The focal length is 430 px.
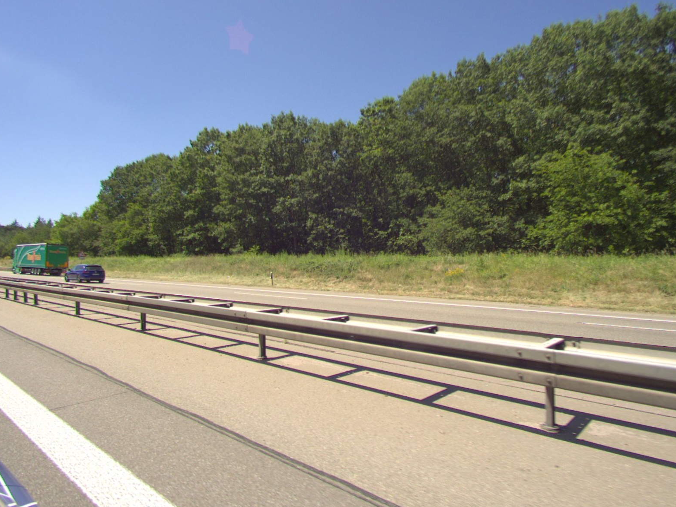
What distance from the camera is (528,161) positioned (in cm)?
3487

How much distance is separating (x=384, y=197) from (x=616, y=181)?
103 feet

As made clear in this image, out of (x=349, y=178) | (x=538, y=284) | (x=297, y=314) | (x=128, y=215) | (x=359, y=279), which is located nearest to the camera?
(x=297, y=314)

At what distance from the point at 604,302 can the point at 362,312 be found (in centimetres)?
1277

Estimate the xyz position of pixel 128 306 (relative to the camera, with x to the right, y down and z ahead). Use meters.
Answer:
(-4.24, 1.03, 8.68)

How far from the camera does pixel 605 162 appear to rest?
27424 mm

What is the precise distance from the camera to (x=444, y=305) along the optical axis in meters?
20.2

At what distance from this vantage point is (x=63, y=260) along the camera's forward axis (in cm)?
5293

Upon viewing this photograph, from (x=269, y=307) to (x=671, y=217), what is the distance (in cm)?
2901

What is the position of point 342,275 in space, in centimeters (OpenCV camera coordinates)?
(38, 162, 3259)

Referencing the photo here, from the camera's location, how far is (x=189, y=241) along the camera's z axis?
220ft

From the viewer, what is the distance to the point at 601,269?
2274cm

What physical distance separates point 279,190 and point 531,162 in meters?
30.7

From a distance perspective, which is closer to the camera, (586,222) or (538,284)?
(538,284)

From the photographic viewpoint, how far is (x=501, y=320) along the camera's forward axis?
43.1 feet

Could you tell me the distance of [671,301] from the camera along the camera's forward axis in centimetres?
1910

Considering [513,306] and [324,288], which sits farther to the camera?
[324,288]

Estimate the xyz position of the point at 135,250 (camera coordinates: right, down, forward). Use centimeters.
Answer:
(-3580, -43, 7610)

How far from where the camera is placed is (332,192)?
59780mm

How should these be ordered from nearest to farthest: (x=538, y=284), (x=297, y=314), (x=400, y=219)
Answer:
(x=297, y=314)
(x=538, y=284)
(x=400, y=219)

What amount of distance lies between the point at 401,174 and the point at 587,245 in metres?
21.5

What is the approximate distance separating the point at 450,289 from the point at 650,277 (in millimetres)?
9966

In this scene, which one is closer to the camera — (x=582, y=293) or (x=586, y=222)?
(x=582, y=293)
